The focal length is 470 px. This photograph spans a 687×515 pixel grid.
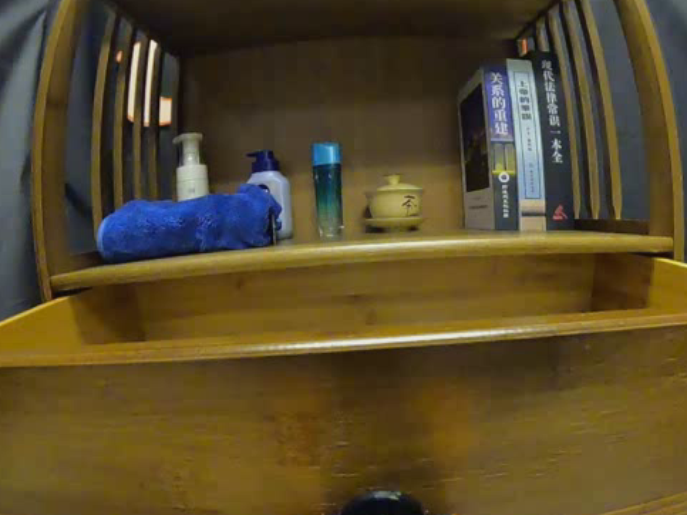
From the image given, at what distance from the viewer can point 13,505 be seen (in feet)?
0.447

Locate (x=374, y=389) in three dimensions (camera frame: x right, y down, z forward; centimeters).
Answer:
(0.9, 4.2, 12.6)

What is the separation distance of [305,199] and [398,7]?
0.372 meters

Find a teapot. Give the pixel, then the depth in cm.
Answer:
[393,202], 62.9 cm

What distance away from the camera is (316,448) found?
12.8 centimetres

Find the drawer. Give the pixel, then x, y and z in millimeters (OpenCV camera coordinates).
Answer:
(377,420), at (9, 54, 127)

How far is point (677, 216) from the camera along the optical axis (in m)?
0.334

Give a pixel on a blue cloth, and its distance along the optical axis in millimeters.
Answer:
[185, 224], 422 millimeters

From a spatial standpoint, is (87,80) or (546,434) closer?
(546,434)

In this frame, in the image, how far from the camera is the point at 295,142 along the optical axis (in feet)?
2.337

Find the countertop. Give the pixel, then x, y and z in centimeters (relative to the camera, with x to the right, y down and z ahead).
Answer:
(361,253), at (1.4, -0.3, 35.0)

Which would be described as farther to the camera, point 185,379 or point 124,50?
point 124,50

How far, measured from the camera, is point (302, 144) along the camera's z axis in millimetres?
712

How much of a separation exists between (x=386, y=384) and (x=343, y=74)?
695mm

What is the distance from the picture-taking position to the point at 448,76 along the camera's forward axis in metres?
0.702

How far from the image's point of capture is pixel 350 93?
707 mm

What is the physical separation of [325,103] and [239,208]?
0.362 metres

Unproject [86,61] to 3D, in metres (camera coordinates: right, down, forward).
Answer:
(-0.704, -0.648, 1.018)

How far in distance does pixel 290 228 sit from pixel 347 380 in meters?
0.554

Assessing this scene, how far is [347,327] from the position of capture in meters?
0.468

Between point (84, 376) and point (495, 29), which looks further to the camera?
point (495, 29)
